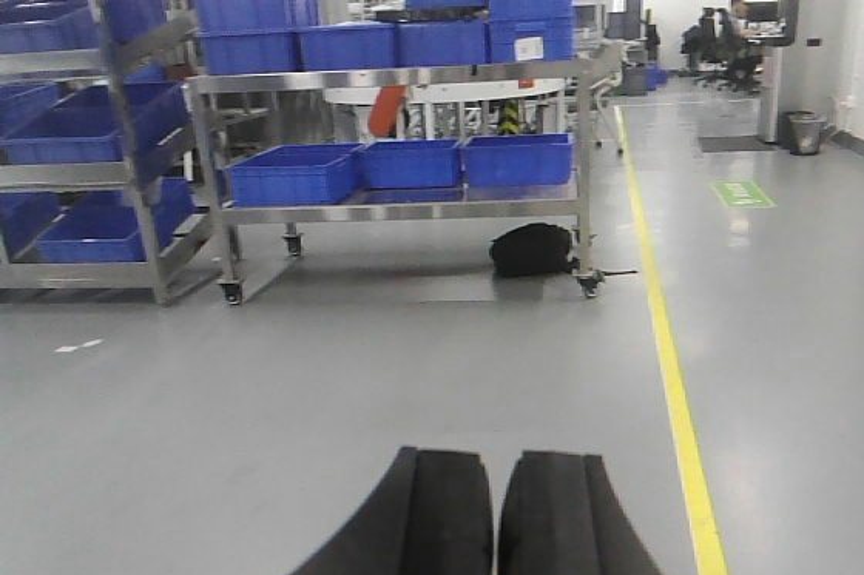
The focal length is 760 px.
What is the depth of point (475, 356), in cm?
242.9
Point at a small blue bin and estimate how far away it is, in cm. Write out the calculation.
Location: (286, 176)
Endpoints: (230, 177), (357, 173)
Size in the image = sqrt((357 - 230)^2 + (177 - 173)^2) = 127 px
True size: about 49.9 cm
Depth = focal length * true size / size in the image = 760 * 49.9 / 127 = 298.6 cm
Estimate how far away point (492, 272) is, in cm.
322.2
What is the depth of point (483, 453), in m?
1.886
